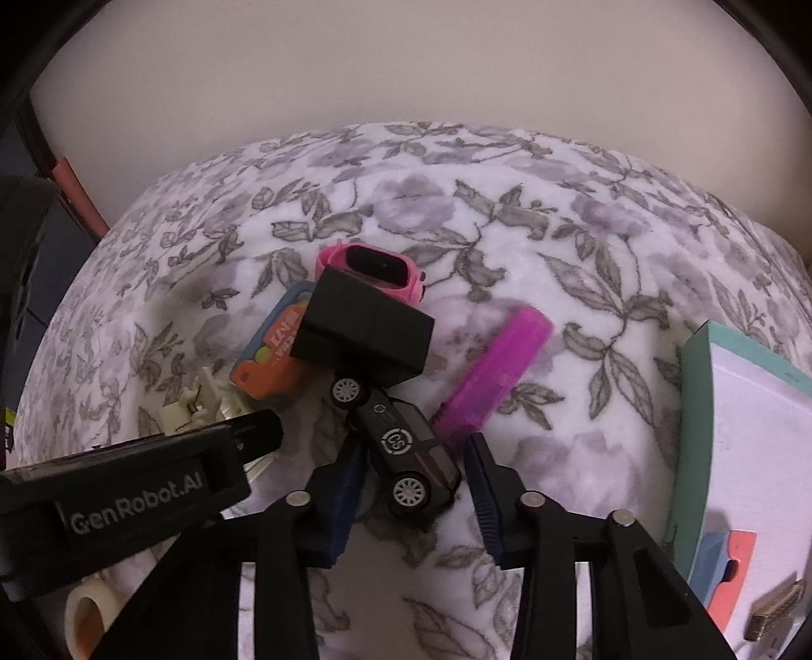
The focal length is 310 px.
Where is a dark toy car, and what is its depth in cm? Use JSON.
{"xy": [418, 473], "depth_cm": 10.1}
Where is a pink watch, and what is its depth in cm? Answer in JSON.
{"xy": [393, 273], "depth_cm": 16.6}
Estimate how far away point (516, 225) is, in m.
0.185
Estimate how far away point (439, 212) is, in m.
0.198
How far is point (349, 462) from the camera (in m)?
0.099
